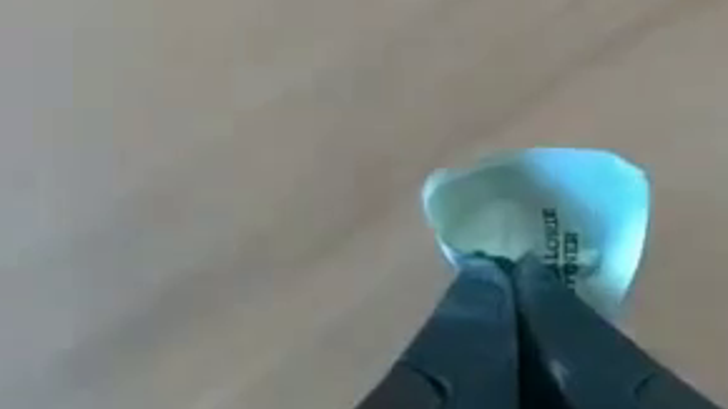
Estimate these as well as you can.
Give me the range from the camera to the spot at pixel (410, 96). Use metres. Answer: About 0.131m
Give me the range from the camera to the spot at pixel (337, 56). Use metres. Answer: About 0.132m
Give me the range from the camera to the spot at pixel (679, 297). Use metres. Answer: About 0.126m
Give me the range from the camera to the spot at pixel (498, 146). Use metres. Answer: About 0.130m
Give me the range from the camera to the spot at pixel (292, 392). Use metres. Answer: About 0.131m
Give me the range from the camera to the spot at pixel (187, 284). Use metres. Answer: About 0.133m
